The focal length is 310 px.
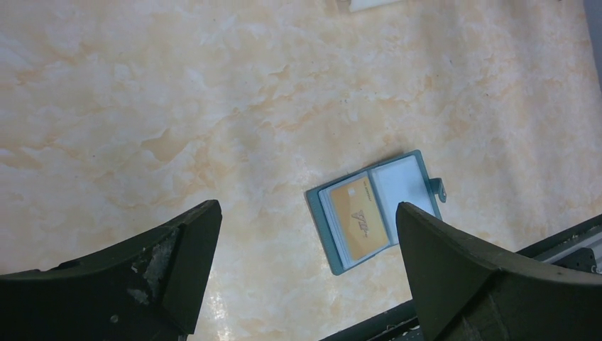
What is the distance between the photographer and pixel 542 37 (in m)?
0.53

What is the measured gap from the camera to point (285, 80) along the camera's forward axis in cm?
35.0

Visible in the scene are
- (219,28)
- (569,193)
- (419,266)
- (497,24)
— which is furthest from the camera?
(569,193)

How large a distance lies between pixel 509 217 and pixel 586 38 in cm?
40.8

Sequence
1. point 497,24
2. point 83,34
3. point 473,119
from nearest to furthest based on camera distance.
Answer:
point 83,34
point 473,119
point 497,24

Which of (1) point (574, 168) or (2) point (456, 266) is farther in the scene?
(1) point (574, 168)

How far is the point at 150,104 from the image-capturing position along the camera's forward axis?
297mm

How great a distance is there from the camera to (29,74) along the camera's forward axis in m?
0.26

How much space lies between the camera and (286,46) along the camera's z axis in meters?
0.35

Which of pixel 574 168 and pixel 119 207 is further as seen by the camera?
pixel 574 168

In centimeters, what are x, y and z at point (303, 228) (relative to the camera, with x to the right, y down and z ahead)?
(-0.3, 6.5, 34.6)

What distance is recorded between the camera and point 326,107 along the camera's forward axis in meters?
0.37

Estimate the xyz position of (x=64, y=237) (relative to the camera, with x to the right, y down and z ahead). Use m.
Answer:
(-0.211, 0.058, 0.264)

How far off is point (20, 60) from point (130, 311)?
304 millimetres

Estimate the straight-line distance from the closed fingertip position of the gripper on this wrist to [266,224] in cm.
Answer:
19.1

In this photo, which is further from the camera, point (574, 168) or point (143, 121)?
point (574, 168)

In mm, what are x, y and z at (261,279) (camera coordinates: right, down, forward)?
(-47, 115, 325)

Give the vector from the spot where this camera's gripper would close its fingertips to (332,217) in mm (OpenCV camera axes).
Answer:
(30, 33, 197)

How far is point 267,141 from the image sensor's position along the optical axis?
338 millimetres

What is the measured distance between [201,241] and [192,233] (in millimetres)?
11

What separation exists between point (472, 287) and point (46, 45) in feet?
1.19

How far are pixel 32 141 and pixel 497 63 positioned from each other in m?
0.60

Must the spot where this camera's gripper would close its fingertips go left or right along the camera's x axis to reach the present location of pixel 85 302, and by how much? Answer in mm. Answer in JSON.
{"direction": "left", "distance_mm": 44}

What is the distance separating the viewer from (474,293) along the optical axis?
0.08 m

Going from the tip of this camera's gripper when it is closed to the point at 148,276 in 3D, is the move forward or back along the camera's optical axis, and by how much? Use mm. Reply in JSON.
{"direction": "back", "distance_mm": 65}

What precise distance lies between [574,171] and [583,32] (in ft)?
0.89

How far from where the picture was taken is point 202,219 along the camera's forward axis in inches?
4.97
